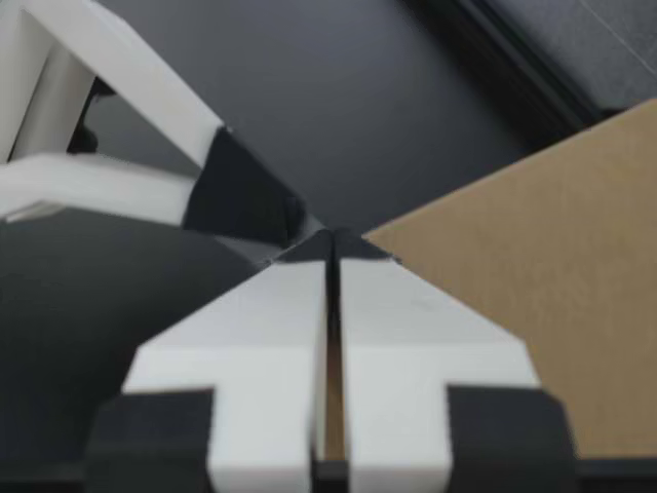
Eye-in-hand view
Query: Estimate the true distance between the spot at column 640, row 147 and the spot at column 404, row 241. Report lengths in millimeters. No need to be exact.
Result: Approximately 78 millimetres.
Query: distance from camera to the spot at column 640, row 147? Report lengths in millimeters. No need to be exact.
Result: Approximately 188 millimetres.
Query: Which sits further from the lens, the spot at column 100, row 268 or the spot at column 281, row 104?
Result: The spot at column 281, row 104.
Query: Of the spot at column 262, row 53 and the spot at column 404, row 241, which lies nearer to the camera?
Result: The spot at column 404, row 241.
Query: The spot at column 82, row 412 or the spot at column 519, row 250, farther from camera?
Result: The spot at column 82, row 412.
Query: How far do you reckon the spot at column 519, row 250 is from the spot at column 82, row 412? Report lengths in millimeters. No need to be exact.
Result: Approximately 184 millimetres.
